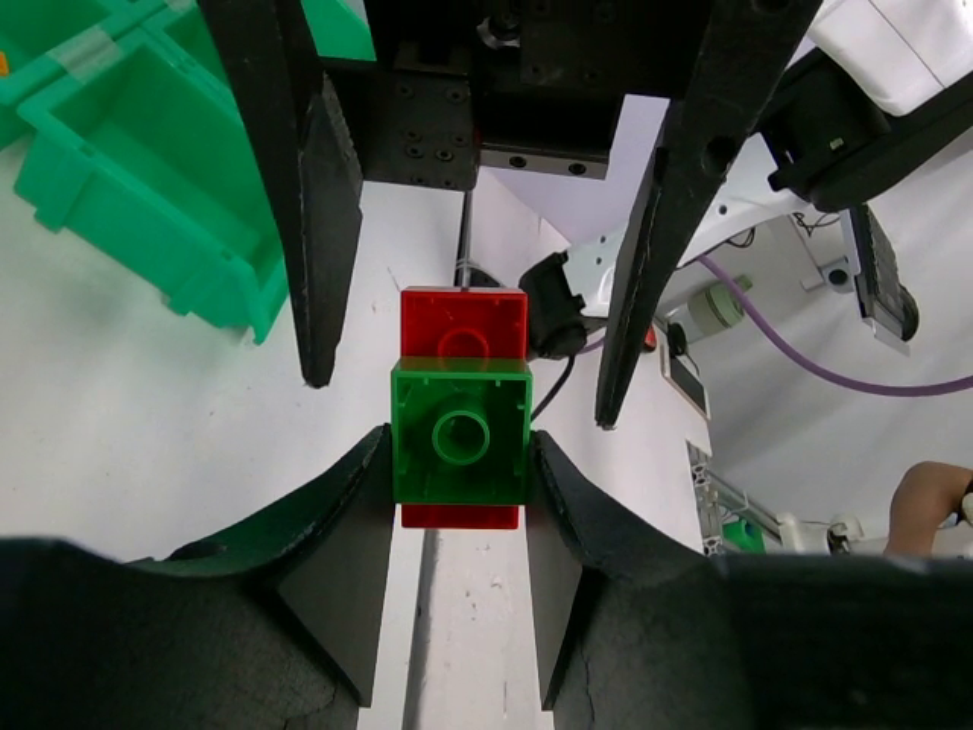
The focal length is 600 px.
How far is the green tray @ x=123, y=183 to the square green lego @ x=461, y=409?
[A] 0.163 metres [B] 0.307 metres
B
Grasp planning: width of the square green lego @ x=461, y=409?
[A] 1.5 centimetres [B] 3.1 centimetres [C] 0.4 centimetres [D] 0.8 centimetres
B
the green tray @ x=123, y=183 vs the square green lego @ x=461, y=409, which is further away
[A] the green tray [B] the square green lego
A
